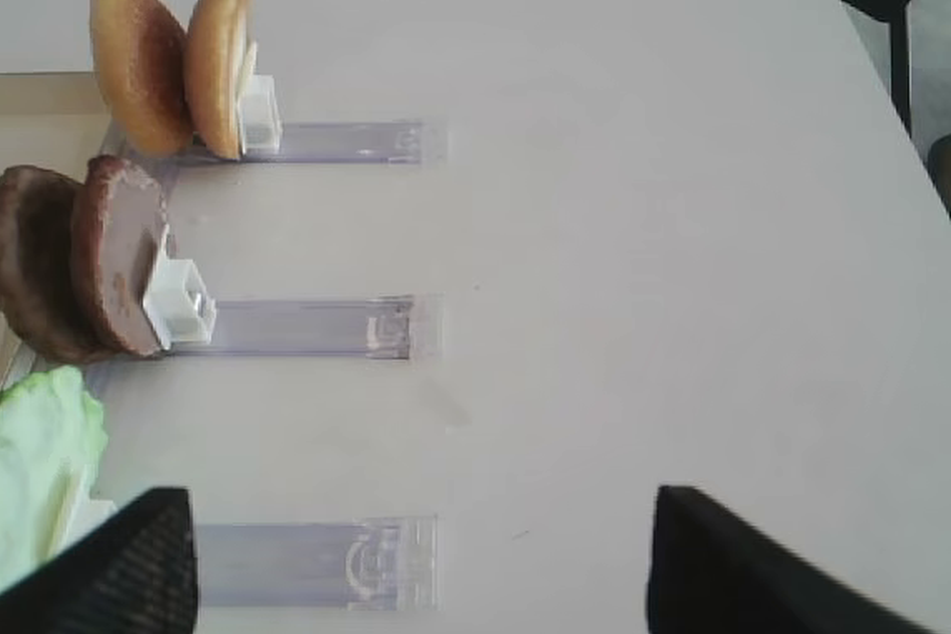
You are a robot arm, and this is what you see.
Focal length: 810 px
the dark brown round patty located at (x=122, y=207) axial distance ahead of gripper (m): 0.249
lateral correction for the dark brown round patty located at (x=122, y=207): left
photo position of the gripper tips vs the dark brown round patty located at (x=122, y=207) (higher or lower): lower
